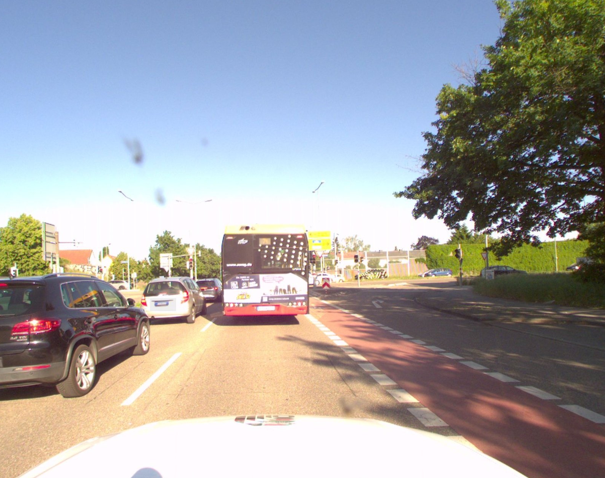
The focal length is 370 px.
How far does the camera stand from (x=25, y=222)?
54.3 meters

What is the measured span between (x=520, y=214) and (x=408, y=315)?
8.19 meters

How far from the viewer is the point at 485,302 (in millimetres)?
16359

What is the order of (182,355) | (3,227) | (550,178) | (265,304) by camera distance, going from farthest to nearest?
(3,227) → (550,178) → (265,304) → (182,355)

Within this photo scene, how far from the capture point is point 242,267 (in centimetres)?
1051

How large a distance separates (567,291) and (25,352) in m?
17.1

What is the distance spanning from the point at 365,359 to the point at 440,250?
67595 mm

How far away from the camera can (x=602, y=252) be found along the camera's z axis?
56.3ft

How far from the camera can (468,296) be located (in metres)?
19.9

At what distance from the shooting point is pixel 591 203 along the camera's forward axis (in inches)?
736

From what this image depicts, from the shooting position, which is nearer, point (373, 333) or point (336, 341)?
point (336, 341)

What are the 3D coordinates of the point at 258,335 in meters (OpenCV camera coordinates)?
(-1.15, 2.42, 9.06)

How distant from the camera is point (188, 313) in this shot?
38.0ft

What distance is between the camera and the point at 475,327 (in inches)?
423

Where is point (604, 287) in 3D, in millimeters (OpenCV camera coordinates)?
(10729, 1813, 14598)

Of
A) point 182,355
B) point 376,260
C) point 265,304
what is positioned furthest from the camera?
point 376,260

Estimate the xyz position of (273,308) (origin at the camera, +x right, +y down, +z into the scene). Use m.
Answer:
(-0.90, 2.03, 10.58)

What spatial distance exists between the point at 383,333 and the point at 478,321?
4.13 meters

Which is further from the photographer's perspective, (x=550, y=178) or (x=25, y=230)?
(x=25, y=230)

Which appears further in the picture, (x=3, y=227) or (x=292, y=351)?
(x=3, y=227)

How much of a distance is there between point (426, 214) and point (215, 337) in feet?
38.6

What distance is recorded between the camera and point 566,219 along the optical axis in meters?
18.8

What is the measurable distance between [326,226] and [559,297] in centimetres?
1989
